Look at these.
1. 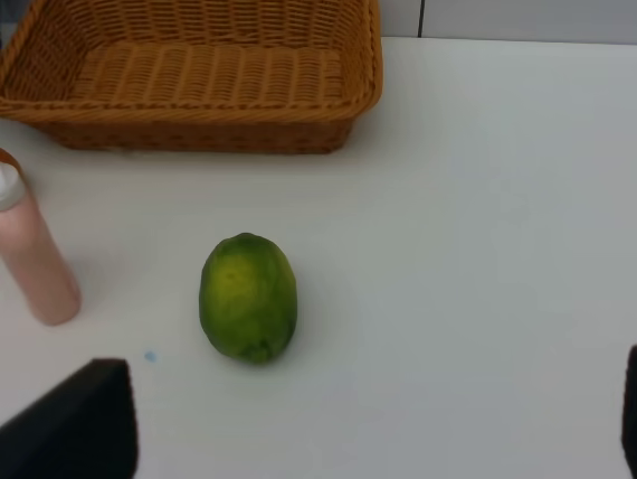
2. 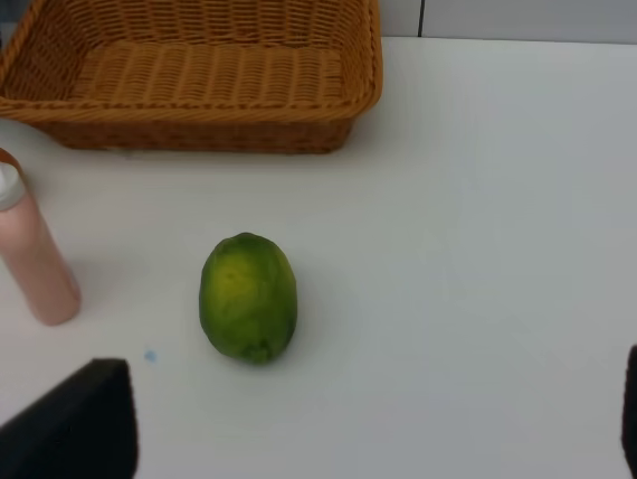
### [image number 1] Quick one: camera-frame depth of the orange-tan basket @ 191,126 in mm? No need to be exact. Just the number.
514

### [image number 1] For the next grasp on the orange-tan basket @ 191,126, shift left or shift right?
left

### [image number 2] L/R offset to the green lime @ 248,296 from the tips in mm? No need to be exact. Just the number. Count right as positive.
-58

